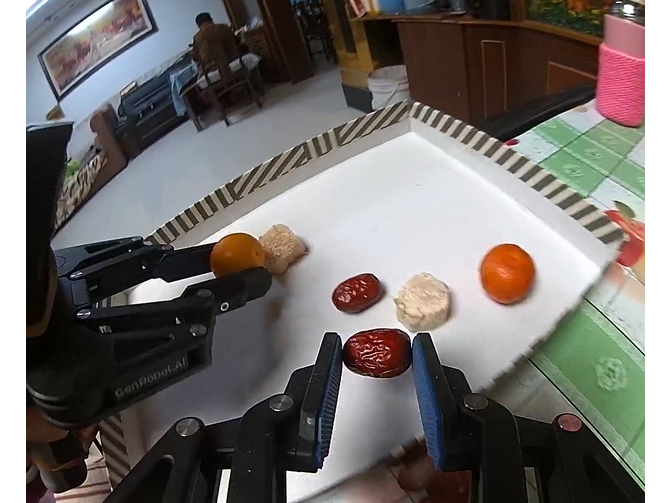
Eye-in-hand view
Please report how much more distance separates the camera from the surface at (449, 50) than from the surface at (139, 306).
0.991 meters
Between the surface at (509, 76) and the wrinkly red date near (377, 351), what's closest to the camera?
The wrinkly red date near (377, 351)
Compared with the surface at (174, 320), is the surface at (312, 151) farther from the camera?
Yes
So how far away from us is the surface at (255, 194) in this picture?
0.258 meters
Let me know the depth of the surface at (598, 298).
0.144 meters
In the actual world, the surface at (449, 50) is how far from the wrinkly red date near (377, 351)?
1.439 meters
